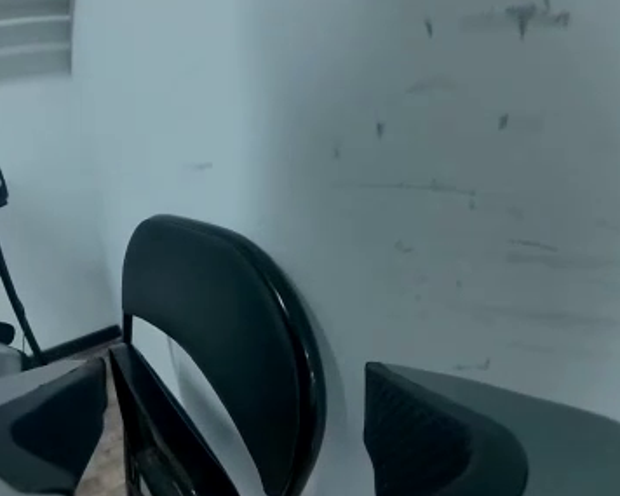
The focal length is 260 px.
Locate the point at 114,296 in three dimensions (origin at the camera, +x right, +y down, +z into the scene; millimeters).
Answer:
(-989, 266, 1095)

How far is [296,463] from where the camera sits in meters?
0.188

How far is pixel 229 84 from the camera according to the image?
19.1 cm

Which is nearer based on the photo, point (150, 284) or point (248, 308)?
point (248, 308)

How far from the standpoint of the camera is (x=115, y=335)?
1.262 metres

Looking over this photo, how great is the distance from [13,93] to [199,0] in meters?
1.362

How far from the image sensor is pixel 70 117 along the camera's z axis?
0.837m

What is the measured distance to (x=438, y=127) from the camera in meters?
0.119

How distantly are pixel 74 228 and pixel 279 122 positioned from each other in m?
1.387

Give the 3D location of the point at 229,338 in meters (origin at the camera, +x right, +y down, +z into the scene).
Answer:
(-0.069, 0.082, 0.221)

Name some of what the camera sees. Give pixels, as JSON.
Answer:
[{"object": "chair", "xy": [216, 375]}]

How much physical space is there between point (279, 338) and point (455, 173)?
0.147 metres

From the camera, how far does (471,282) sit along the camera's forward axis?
12.7cm

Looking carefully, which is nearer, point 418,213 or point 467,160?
point 467,160

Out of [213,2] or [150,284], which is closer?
[213,2]

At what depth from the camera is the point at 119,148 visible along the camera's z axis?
432mm

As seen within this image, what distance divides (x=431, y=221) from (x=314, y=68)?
0.111m

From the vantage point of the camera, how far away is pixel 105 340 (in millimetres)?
1215
